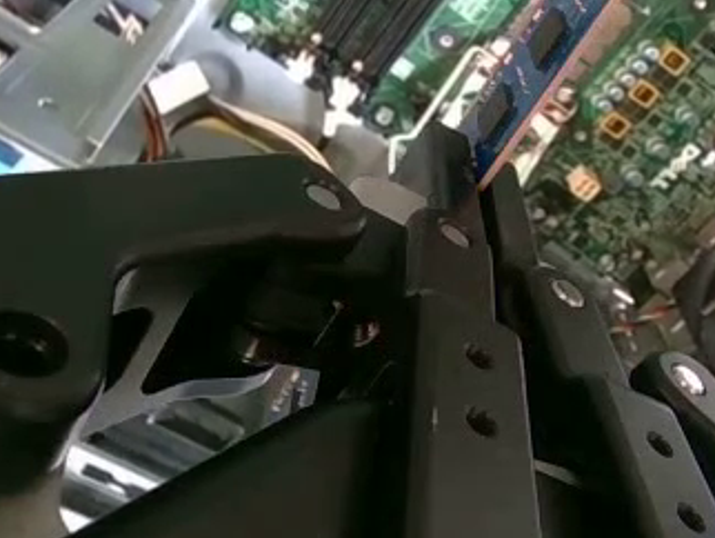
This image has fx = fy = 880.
pixel (331, 214) ↔ pixel (578, 514) distance (cm): 4.8
pixel (220, 183) ↔ pixel (256, 496) distance (cm): 4.2
pixel (676, 330) ↔ pixel (416, 534) distance (cm): 34.4
